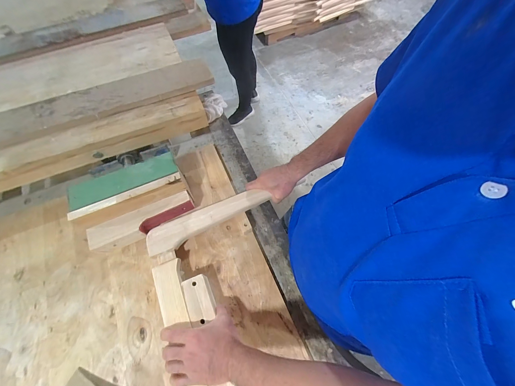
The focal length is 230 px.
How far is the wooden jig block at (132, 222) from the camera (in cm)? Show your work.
Endpoints: (87, 241), (191, 200)
Real size ≈ 27.1 cm
Size in the image = √((191 - 87)² + (241 - 200)²) = 112 px
Depth = focal length · real size / size in the image = 230 · 27.1 / 112 = 55.7 cm
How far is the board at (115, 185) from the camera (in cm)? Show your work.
Endpoints: (68, 199), (174, 161)
Real size ≈ 26.5 cm
Size in the image = √((174 - 68)² + (199 - 161)²) = 113 px
Depth = focal length · real size / size in the image = 230 · 26.5 / 113 = 53.9 cm
